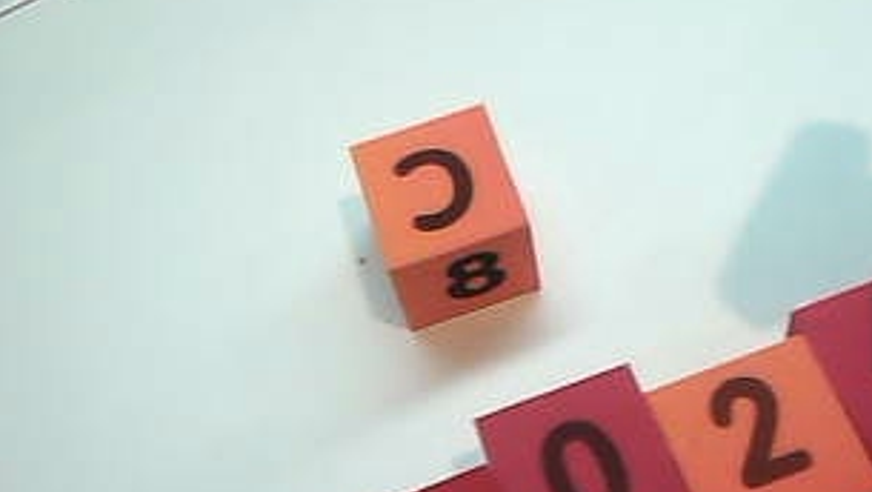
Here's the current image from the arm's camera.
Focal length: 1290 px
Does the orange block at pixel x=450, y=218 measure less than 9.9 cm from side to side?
Yes
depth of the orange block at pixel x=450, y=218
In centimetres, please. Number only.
42.8
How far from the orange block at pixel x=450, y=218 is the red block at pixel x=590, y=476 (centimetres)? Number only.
9.6
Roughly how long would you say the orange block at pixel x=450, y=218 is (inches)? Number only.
2.7
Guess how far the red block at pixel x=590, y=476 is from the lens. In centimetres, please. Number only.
37.6
